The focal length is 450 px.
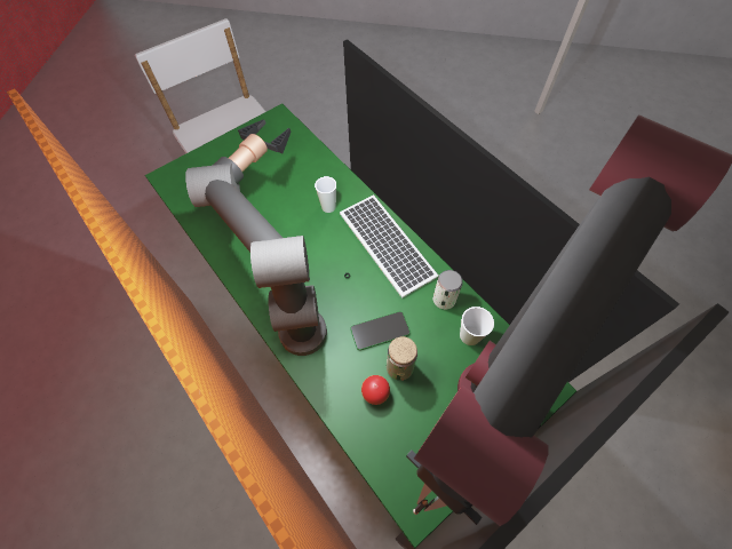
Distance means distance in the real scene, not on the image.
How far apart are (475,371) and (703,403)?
1.606 m

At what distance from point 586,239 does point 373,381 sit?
70.8 centimetres

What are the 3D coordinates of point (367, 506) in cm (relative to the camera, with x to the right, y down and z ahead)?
(0.7, 92.5, 178.8)

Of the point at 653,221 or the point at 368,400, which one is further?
the point at 368,400

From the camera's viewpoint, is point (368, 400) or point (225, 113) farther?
point (225, 113)

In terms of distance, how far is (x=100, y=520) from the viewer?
69.83 inches

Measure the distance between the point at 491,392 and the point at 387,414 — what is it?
684 mm

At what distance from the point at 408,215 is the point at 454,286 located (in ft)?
3.112

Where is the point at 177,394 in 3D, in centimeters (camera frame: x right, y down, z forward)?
(-84.5, 53.7, 201.1)

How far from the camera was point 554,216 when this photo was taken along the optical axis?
1.321m

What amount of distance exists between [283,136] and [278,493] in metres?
0.876

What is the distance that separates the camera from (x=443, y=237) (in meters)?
1.935

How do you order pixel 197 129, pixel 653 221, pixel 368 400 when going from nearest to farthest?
pixel 653 221 < pixel 368 400 < pixel 197 129

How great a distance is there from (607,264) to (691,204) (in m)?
0.121

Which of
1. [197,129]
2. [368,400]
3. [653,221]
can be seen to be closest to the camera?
[653,221]

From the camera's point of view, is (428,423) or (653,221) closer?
(653,221)

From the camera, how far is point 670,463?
72.86 inches

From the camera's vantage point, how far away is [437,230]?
6.371 feet

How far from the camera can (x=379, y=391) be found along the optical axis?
43.71 inches

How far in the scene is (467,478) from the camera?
47.8 centimetres

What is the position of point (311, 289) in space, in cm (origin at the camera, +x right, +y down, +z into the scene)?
(-13.1, 3.7, 107.9)

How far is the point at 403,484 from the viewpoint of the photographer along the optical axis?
1.069 m

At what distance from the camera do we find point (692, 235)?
2388 millimetres
